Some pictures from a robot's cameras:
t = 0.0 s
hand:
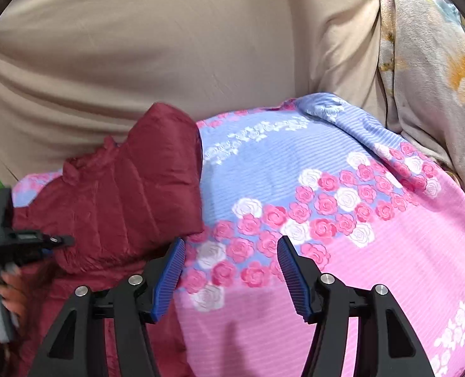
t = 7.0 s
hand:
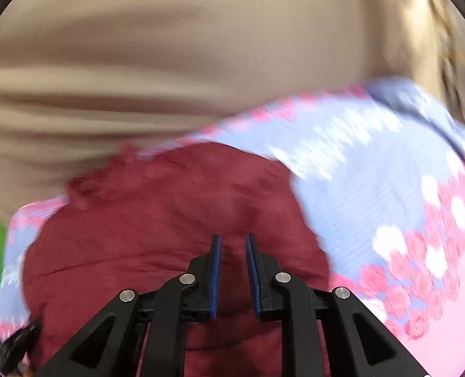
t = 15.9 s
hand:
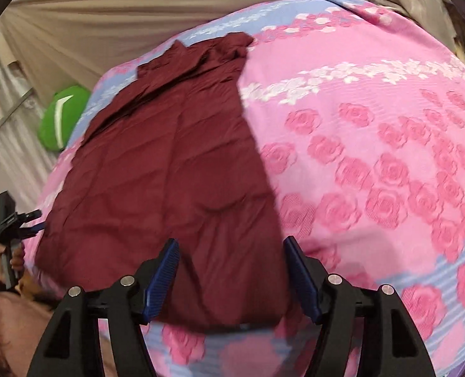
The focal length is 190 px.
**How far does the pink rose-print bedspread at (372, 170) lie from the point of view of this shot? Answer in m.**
0.120 m

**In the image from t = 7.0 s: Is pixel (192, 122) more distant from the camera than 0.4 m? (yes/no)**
no

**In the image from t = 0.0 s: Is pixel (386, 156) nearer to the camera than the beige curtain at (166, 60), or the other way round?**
pixel (386, 156)

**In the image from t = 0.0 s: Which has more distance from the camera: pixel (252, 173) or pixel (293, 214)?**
pixel (252, 173)

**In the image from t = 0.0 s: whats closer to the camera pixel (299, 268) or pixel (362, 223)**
pixel (299, 268)

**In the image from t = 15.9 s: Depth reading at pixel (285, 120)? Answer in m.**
0.188 m

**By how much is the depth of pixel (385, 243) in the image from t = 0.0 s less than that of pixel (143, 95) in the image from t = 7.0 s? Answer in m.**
0.067 m

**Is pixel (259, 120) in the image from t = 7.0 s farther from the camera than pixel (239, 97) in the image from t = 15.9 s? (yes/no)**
yes

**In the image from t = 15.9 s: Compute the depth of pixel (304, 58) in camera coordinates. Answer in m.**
0.250 m

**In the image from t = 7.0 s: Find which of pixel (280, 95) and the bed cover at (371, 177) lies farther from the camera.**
pixel (280, 95)

